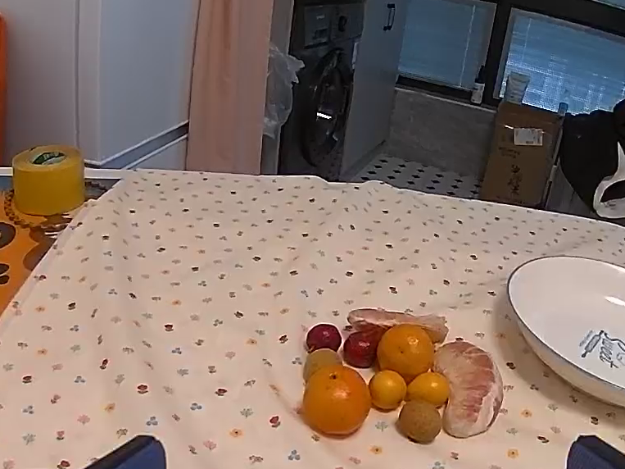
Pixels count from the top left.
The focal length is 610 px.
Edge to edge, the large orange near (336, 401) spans 1.6 inches.
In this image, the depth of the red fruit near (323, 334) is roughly 17.0 inches.
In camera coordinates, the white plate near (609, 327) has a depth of 20.6 inches.
